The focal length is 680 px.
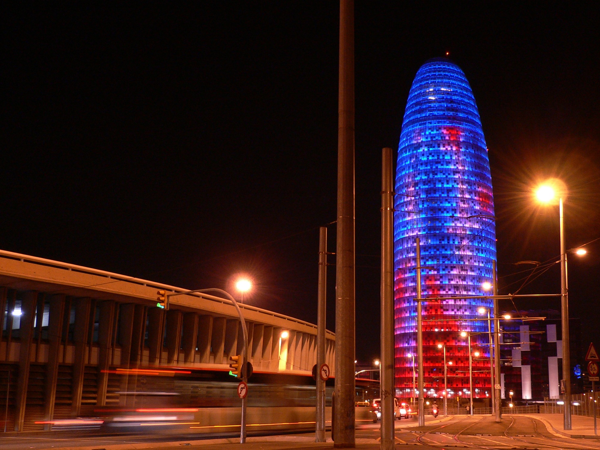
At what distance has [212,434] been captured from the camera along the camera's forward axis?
29.2 metres

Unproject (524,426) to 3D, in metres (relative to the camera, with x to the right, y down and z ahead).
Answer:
(14.99, 13.47, 45.11)

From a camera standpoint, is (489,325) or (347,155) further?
(489,325)

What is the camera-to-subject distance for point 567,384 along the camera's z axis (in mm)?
32741

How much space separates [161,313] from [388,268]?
3902 cm

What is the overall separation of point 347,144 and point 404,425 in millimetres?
34001

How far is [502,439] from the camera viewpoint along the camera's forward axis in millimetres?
30275

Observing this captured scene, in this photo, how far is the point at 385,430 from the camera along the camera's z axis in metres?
16.8

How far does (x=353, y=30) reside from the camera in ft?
55.6

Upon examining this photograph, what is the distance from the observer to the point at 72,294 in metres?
45.4

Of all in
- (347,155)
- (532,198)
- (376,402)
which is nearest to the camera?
(347,155)

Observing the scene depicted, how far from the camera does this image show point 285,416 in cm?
3347

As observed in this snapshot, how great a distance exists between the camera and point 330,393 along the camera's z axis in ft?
123

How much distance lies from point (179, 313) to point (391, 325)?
135ft

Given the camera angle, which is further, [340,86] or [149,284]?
[149,284]

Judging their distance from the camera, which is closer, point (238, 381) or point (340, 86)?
point (340, 86)

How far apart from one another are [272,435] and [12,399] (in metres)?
17.7

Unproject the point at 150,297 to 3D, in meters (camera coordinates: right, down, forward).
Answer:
(-10.90, 5.33, 49.35)

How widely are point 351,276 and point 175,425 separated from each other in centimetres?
1476

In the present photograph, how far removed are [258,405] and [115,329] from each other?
21.3 meters

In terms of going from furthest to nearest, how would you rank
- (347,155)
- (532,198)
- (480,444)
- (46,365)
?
(46,365) → (532,198) → (480,444) → (347,155)

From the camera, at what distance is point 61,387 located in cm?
4457

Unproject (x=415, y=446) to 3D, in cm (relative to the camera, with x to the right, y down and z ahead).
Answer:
(399, 764, 2328)
